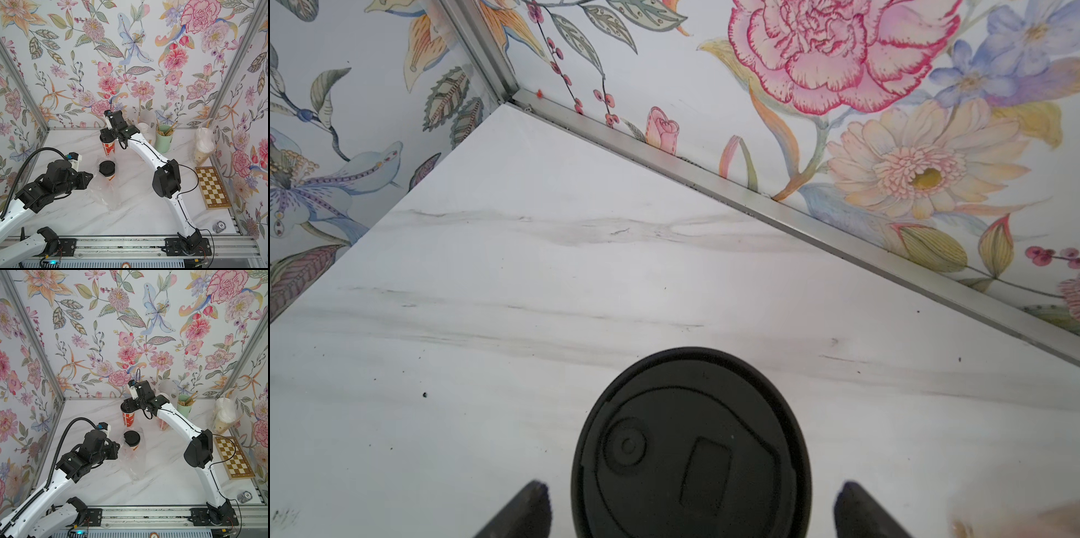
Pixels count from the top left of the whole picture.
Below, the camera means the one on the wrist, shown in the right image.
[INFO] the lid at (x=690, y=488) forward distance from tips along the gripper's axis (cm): 2
